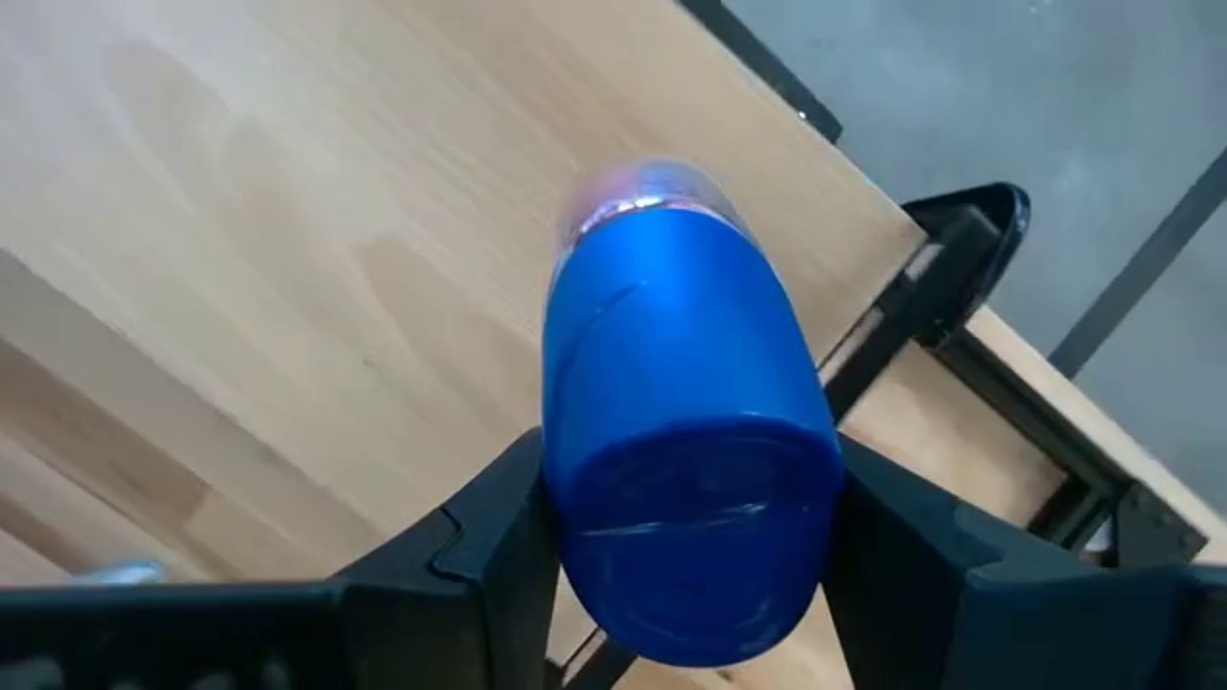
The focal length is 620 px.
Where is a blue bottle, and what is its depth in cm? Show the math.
Pixel: (696, 468)
Edges: (544, 442), (818, 387)
Size in the image = sqrt((818 - 544)^2 + (442 - 387)^2) = 279 px
Physical size ≈ 3.8 cm
Distance from the camera = focal length * physical size / size in the image = 620 * 3.8 / 279 = 8.4 cm
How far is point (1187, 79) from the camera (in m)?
1.270
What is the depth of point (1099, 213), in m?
1.277
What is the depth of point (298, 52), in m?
0.191
